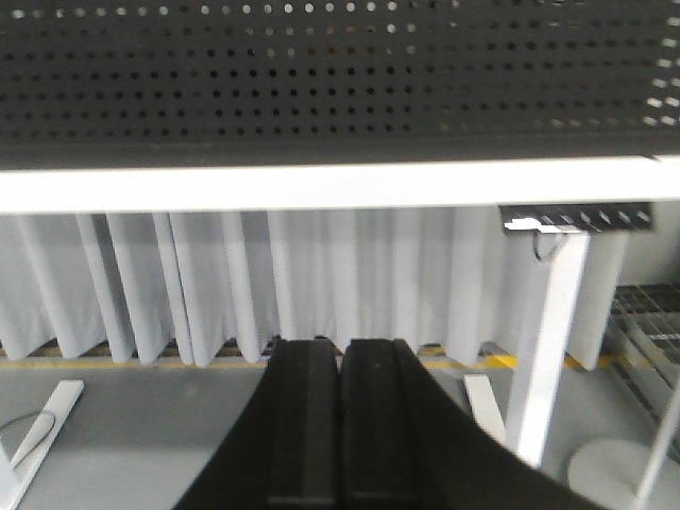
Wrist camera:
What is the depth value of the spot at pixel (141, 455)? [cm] 121.6 centimetres
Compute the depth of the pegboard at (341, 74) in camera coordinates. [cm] 43.0 centimetres
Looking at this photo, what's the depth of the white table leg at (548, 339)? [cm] 85.4 centimetres
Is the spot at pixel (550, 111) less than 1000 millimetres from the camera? Yes
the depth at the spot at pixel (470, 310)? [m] 1.350 metres
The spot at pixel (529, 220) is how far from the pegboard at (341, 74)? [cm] 20.3 centimetres
